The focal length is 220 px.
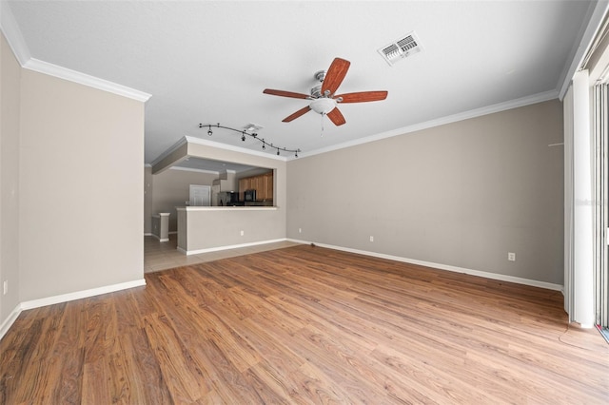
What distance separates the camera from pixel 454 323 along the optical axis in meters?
2.04

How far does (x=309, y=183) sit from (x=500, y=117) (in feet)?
12.9

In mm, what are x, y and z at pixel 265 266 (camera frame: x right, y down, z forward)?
(-681, 1135, 3881)

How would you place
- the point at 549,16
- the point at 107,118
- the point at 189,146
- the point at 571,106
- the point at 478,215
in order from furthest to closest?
the point at 189,146
the point at 478,215
the point at 107,118
the point at 571,106
the point at 549,16

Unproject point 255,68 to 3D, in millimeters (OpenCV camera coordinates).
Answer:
(-528, -1441, 2367)

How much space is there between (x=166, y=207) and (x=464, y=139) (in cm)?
870

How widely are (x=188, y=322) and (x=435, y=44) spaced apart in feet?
11.2

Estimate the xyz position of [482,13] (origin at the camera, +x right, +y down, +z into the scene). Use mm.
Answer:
(1365, -1445, 1680)

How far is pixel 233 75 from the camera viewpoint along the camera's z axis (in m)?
2.48

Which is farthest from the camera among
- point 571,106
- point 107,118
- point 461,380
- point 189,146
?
point 189,146

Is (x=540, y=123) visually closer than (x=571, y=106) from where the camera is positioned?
No

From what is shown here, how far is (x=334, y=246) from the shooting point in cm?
538

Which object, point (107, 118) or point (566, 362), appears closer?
point (566, 362)

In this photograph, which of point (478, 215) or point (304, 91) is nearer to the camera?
point (304, 91)

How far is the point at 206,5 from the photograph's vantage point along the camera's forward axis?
1.62m

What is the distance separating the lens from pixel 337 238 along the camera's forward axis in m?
5.31

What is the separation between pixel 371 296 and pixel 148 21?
3.42m

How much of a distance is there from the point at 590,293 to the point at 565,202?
0.87 meters

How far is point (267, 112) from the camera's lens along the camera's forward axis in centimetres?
346

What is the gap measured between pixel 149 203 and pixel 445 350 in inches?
345

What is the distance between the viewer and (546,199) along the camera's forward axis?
2873mm

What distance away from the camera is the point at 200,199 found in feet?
27.7

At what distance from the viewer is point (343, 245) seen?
517 cm
